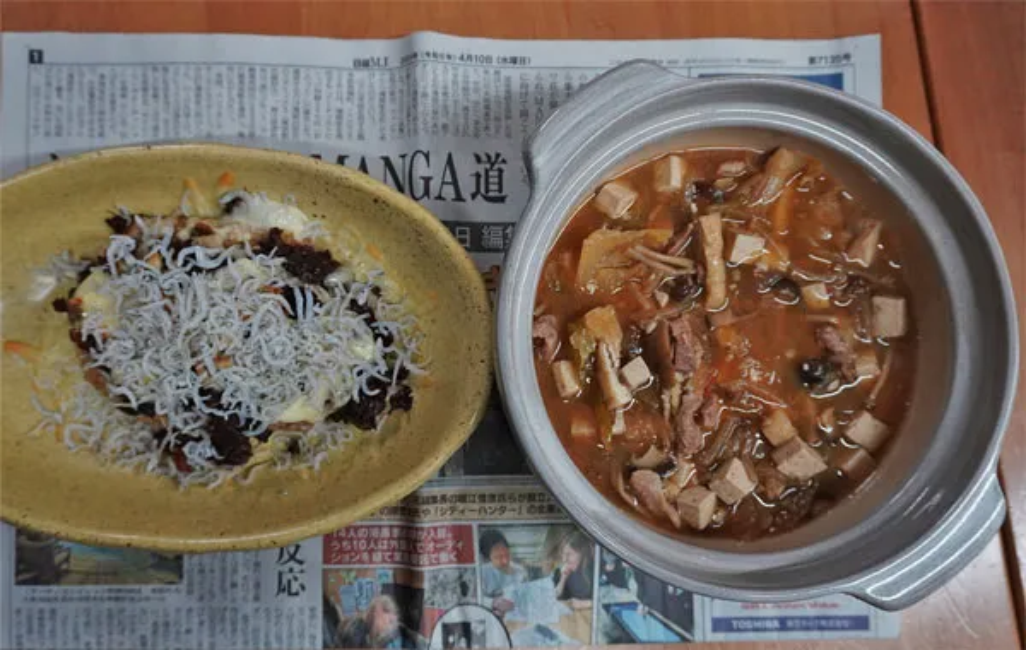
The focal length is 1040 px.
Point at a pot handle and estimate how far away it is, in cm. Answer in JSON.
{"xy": [592, 113], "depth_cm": 44.8}
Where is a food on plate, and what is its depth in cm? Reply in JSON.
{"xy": [224, 339], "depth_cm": 50.5}
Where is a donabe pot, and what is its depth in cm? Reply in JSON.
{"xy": [944, 303], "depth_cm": 47.0}
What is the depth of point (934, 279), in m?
0.473
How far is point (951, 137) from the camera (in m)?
0.558
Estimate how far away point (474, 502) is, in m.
0.527
